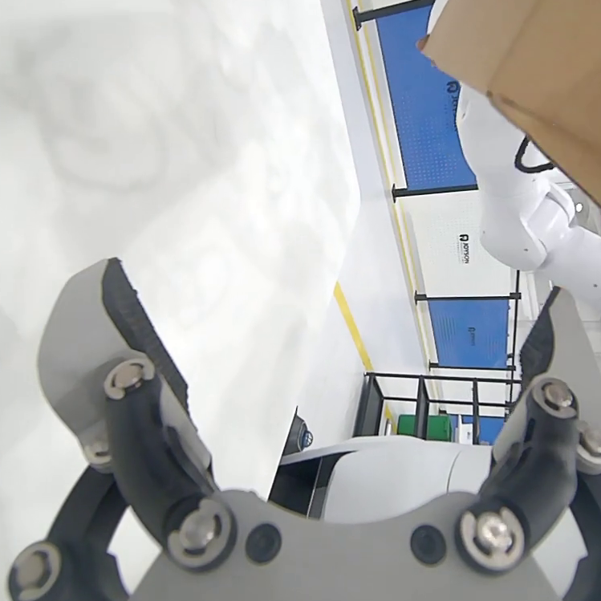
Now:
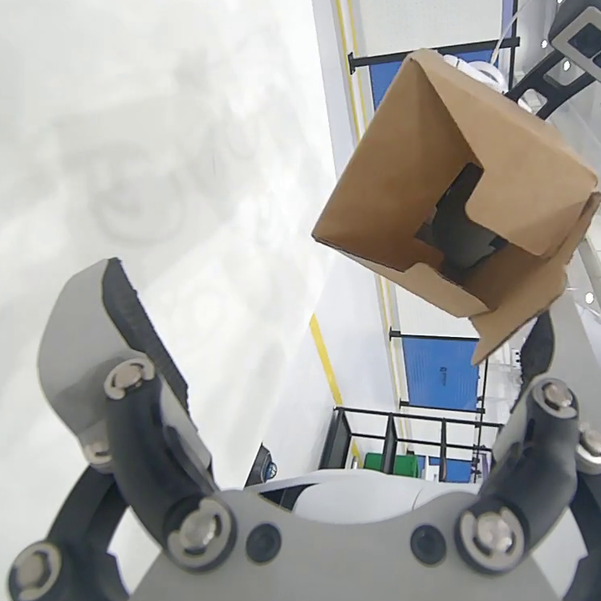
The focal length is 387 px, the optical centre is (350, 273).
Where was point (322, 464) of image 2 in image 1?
[356, 429]
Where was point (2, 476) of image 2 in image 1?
[22, 478]
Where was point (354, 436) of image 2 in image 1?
[386, 400]
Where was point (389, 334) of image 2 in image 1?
[415, 297]
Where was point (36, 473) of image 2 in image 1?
[58, 471]
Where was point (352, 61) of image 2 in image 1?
[357, 16]
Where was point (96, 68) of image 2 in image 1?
[72, 33]
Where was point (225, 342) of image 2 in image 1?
[246, 319]
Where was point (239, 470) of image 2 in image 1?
[273, 441]
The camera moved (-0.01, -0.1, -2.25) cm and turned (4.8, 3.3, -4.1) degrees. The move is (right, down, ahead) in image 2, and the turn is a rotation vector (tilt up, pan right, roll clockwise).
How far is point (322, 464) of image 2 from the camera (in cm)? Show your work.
Same point in image 1: (356, 429)
Lens distortion: small
With the camera's turn undone = (356, 429) rotated by (-4.8, -3.3, 4.1) degrees = (321, 468)
Parallax in y = 468 − 464 = 4 px, too small to triangulate
Depth by eye ≈ 233.6 cm
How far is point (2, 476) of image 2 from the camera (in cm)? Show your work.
Same point in image 1: (22, 478)
Lens distortion: too large to triangulate
Depth by eye ≈ 16.6 cm
